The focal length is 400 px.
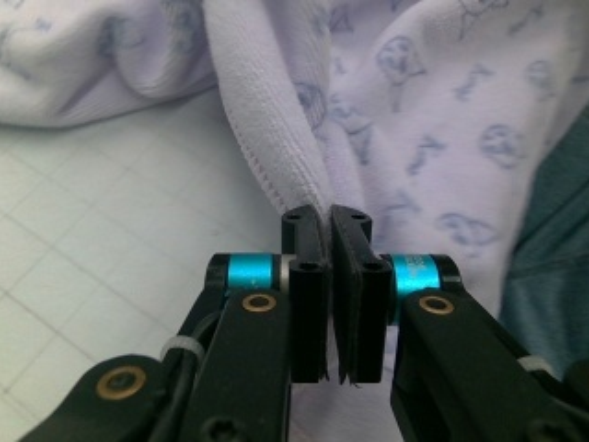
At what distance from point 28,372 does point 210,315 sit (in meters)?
0.082

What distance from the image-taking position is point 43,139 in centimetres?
15.8

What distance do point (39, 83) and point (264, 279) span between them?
0.139 m

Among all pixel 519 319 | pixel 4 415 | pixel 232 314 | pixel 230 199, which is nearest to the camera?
pixel 232 314

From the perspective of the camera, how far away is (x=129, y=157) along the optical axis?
156mm

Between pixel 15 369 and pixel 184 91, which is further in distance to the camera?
pixel 184 91

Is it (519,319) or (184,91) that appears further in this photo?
(519,319)

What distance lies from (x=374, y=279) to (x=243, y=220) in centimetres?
7.7

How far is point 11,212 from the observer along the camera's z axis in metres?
0.142

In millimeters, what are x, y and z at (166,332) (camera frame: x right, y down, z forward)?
(-41, 35, 125)

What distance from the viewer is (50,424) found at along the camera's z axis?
49mm

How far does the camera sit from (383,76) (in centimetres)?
16.5

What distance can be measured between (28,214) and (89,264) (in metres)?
0.032

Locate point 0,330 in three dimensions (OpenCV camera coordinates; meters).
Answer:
(-0.093, 0.035, 0.123)

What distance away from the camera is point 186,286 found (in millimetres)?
133

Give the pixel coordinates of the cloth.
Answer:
(448, 111)

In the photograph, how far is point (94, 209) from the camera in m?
0.144

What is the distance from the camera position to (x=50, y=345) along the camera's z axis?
0.398 ft
